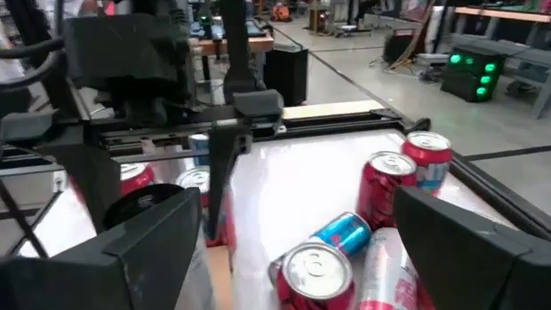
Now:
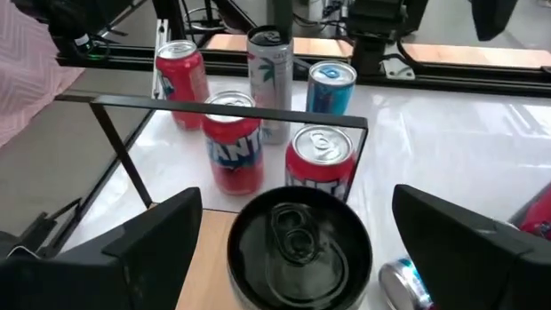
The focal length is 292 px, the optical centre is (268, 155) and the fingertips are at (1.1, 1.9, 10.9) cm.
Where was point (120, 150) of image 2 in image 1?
[26, 228]
